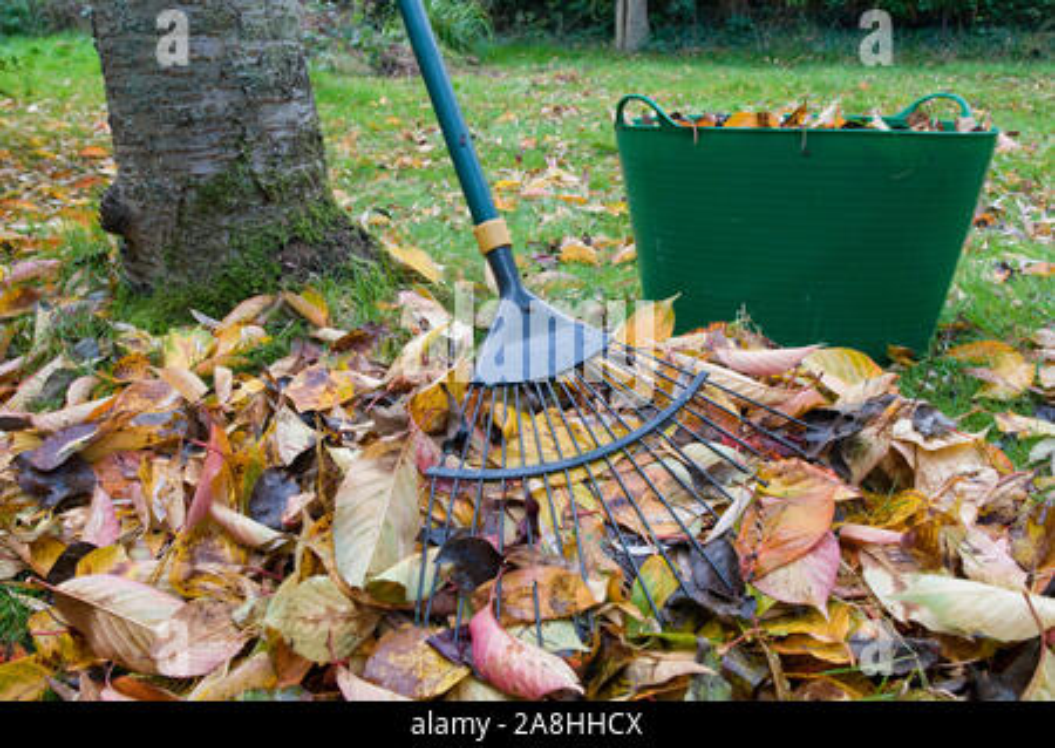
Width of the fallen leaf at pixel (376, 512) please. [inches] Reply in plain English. Width-wise, the fallen leaf at pixel (376, 512) comes in at 2.6 inches.
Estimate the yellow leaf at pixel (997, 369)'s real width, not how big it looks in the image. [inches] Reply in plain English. The yellow leaf at pixel (997, 369) has a width of 2.6 inches.
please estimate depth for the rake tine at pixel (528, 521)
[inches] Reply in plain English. From the viewpoint of this photo, the rake tine at pixel (528, 521) is 39.6 inches away.
